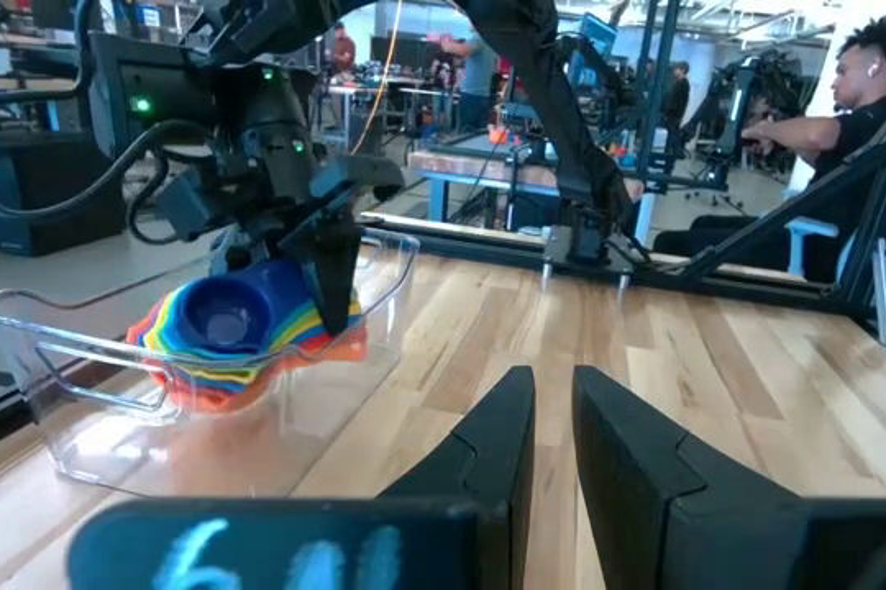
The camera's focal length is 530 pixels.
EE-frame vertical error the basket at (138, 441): Down: 15.0 centimeters.
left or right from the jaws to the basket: Left.
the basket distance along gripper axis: 19.6 centimeters.
